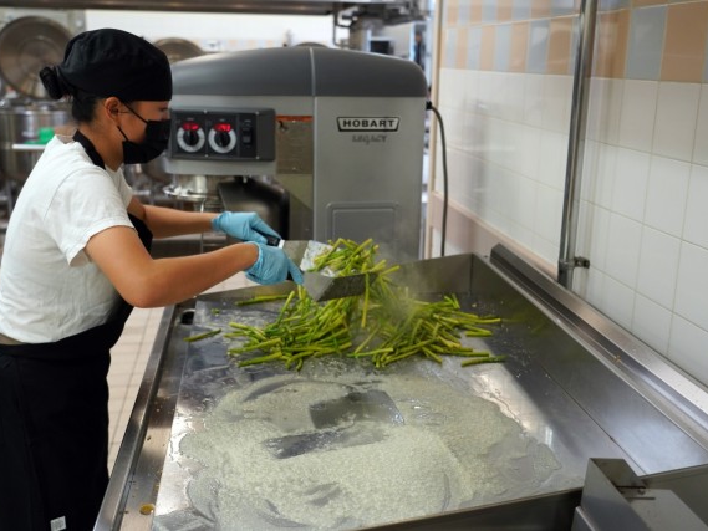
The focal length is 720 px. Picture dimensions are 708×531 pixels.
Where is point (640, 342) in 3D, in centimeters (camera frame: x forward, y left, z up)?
(150, -59, -16)

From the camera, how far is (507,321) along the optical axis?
1.91 m

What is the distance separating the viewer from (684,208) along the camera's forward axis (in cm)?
151

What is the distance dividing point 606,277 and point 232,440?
40.8 inches

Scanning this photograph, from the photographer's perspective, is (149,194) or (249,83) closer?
(249,83)

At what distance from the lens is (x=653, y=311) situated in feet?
5.38

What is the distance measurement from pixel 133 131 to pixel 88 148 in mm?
106

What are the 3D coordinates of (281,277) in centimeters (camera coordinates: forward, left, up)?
(168, 17, -3)

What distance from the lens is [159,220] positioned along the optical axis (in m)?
1.97

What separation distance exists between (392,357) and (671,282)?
0.64 meters

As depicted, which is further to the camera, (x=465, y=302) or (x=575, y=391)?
(x=465, y=302)

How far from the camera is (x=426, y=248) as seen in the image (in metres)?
3.33

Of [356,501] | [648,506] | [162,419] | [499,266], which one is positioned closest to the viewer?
[648,506]

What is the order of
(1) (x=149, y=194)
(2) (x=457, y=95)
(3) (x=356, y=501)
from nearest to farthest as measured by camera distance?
1. (3) (x=356, y=501)
2. (2) (x=457, y=95)
3. (1) (x=149, y=194)

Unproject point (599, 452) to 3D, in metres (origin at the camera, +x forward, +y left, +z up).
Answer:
(1.37, -0.46, -0.35)

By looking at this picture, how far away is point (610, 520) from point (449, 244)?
1997 mm

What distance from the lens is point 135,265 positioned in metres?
1.32

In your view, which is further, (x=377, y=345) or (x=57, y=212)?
(x=377, y=345)

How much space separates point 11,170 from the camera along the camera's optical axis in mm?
5632

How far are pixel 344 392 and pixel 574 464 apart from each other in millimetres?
501

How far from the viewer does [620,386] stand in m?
1.39

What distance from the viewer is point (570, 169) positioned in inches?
74.9

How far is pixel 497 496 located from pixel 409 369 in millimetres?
527
